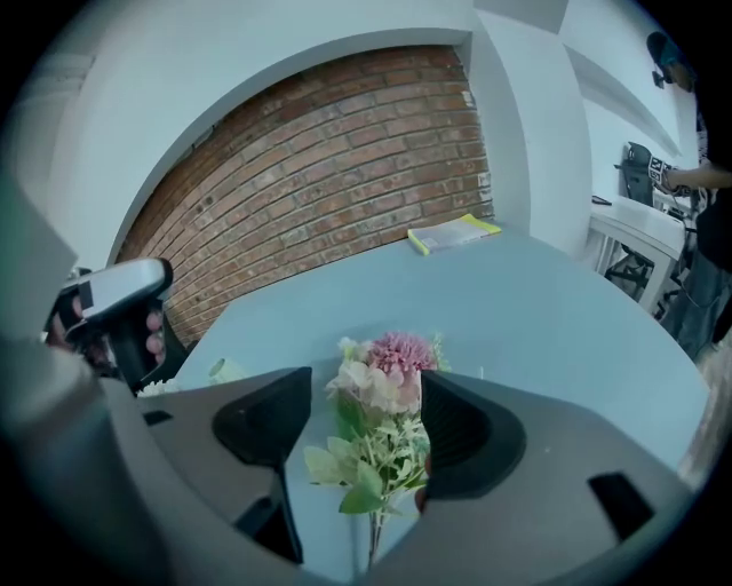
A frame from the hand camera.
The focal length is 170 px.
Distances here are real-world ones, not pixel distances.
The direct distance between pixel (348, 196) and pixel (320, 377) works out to 54.8 cm.
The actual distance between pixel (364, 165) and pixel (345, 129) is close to 13.3 cm.
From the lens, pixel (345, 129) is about 43.9 cm away.
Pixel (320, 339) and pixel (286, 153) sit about 59.4 cm from each other.
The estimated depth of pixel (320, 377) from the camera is 25.6 cm.
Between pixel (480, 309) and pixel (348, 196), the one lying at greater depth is pixel (348, 196).
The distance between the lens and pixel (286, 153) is 46.7 cm.
